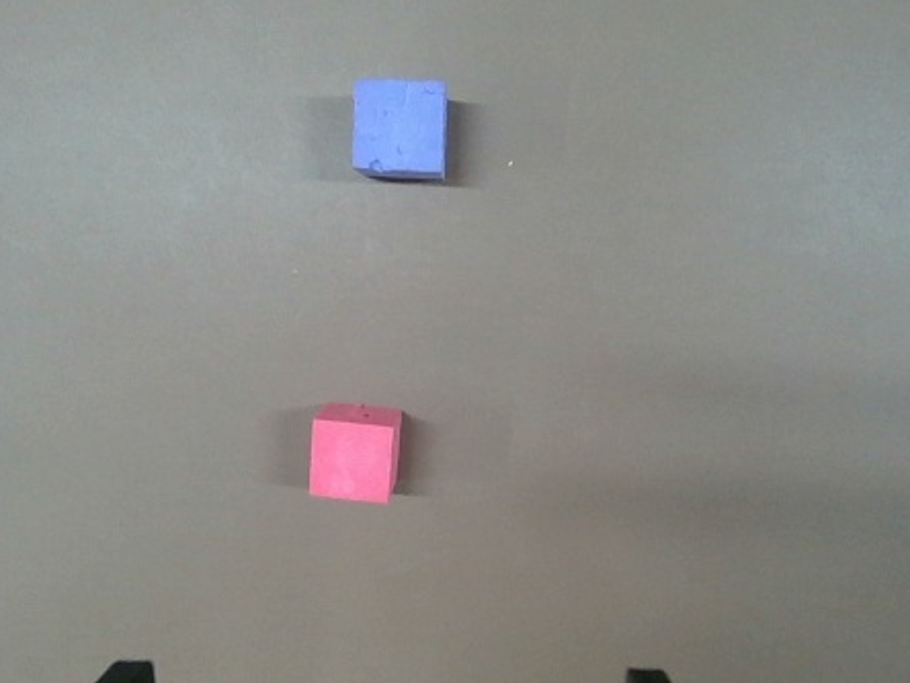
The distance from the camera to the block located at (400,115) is 21 inches.
